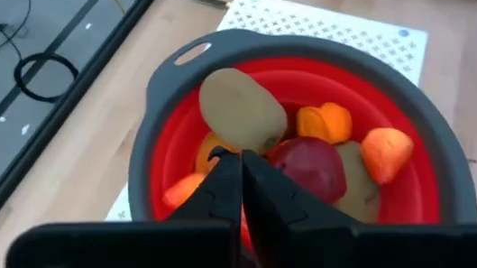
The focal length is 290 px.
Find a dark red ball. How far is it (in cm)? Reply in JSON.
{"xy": [312, 170], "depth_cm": 16.3}
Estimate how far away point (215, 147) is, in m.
0.224
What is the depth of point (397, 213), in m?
0.192
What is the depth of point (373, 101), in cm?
21.3
